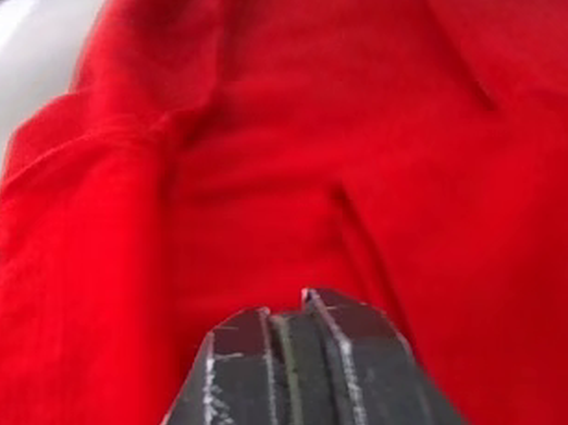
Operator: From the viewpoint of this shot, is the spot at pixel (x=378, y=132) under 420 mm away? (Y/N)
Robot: Y
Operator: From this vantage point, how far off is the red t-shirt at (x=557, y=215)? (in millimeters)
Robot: Maybe 138 mm.
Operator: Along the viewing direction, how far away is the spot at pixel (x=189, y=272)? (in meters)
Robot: Looks like 0.166 m.
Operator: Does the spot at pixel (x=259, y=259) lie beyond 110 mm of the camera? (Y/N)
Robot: Y
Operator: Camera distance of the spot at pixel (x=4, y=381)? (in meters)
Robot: About 0.141 m.
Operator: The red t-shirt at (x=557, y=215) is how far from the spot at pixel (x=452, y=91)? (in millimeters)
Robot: Best guess: 61 mm.
